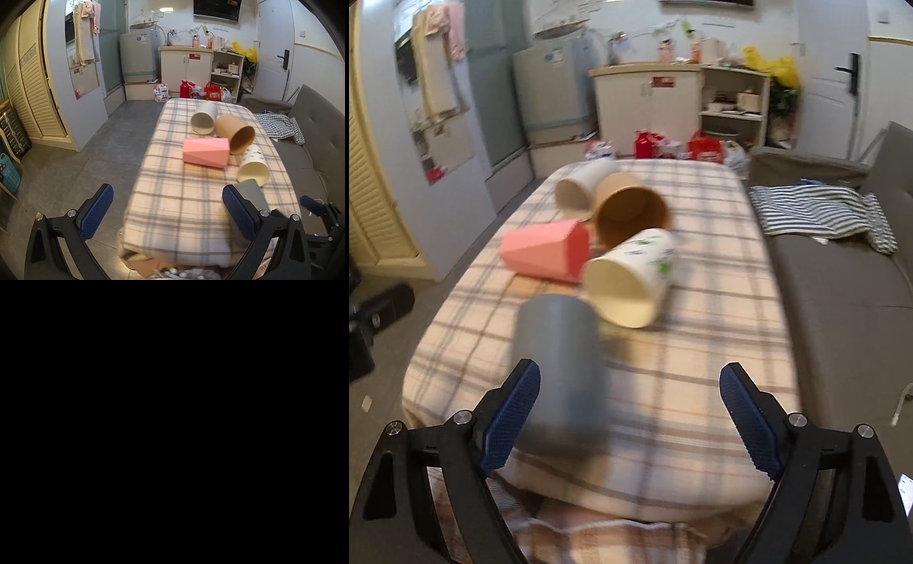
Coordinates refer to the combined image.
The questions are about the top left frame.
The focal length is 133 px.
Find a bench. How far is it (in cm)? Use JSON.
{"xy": [177, 206], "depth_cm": 21.9}
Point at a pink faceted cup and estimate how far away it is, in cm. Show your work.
Location: (205, 152)
Opposite edges: (182, 149), (229, 153)
Apparent span = sqrt((229 - 182)^2 + (153 - 149)^2) = 47 px
Real span: about 9.5 cm
Depth = focal length * real span / apparent span = 133 * 9.5 / 47 = 26.9 cm
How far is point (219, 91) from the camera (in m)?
1.617
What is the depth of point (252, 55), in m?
1.276
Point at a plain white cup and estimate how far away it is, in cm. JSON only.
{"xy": [205, 124], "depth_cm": 36.6}
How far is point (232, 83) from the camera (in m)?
1.749
